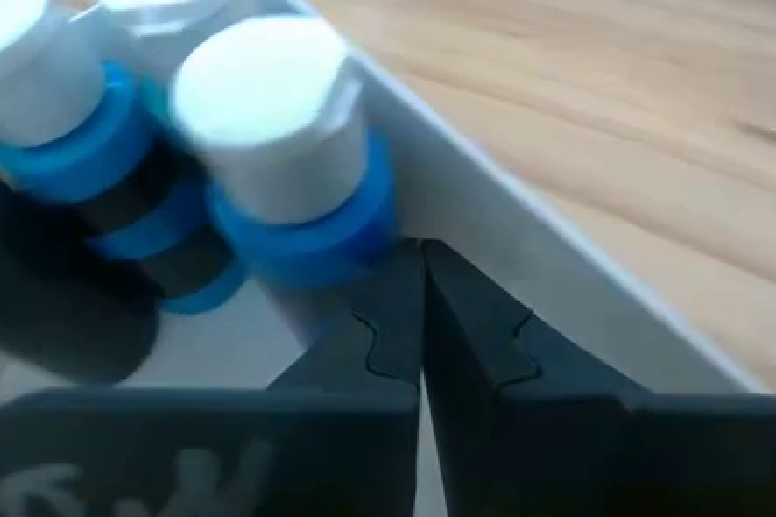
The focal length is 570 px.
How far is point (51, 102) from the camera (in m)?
0.104
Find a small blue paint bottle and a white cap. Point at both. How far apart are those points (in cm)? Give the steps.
Small blue paint bottle: at (81, 149), depth ≈ 10.9 cm
White cap: at (267, 109), depth ≈ 8.0 cm
Difference in the image plane ≈ 4.2 cm
Depth difference = 10.9 - 8.0 = 2.9 cm
Total distance = √(difference in the image plane² + depth difference²) = √(4.2² + 2.9²) = 5.1 cm
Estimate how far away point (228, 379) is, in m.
0.155
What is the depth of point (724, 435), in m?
0.033
